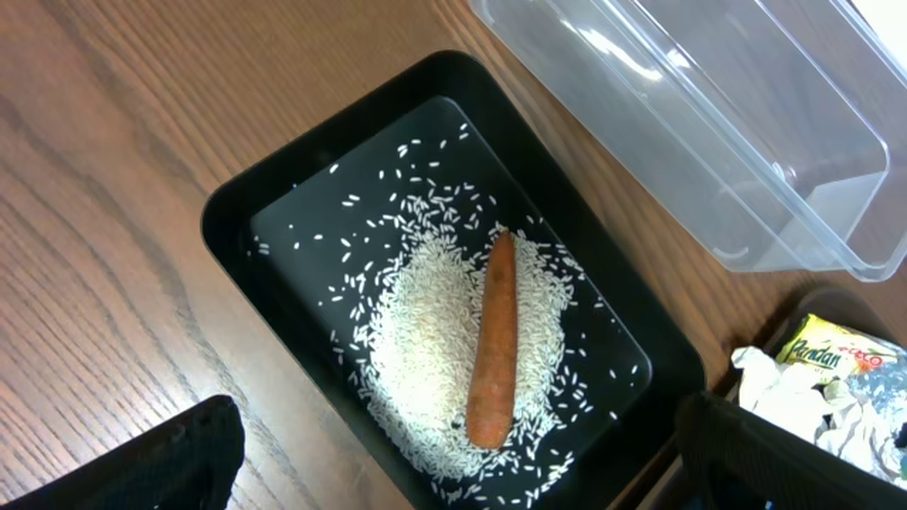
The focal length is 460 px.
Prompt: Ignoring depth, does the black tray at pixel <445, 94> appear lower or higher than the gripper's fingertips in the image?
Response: higher

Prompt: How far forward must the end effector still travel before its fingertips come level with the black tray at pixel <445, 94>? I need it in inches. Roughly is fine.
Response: 10

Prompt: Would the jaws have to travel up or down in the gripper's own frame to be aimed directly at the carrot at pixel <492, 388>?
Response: down

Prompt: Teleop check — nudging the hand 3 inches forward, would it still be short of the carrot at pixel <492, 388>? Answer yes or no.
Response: yes

